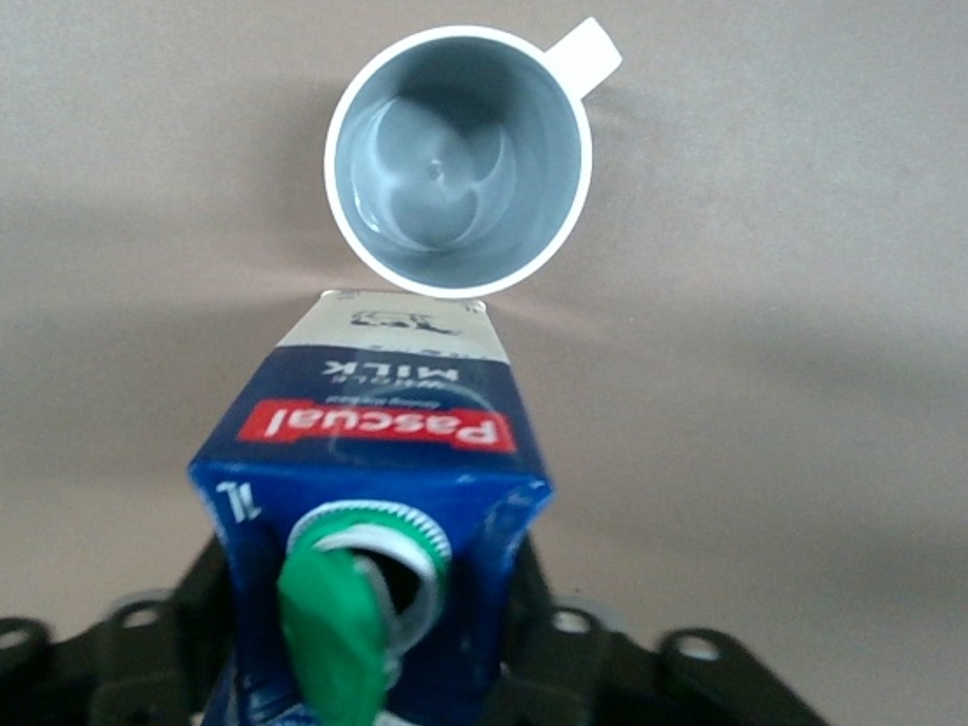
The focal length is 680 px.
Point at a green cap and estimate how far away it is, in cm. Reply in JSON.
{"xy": [335, 615], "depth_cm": 11.1}
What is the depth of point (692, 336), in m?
0.316
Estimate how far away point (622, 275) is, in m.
0.309
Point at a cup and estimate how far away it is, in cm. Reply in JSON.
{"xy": [458, 161], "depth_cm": 29.5}
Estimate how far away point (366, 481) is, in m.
0.114
